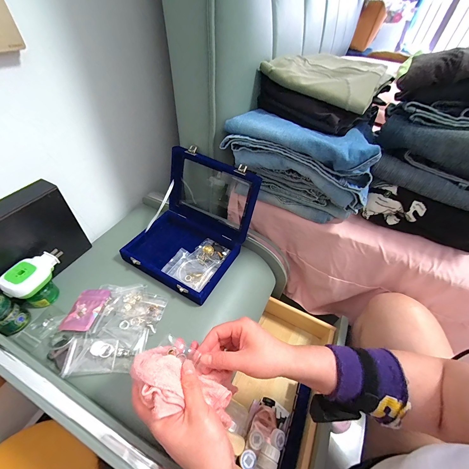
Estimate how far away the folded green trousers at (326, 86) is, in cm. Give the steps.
Endpoints: (261, 62), (371, 101)
Physical span: about 23.4 cm
Apparent span = sqrt((371 - 261)^2 + (101 - 62)^2) = 117 px
Focal length: about 240 px
Depth = focal length * physical span / apparent span = 240 * 23.4 / 117 = 48.0 cm
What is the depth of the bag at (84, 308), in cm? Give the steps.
Endpoints: (59, 330), (109, 291)
Physical span: about 11.4 cm
Apparent span = sqrt((109 - 59)^2 + (330 - 291)^2) = 63 px
Depth = focal length * physical span / apparent span = 240 * 11.4 / 63 = 43.4 cm
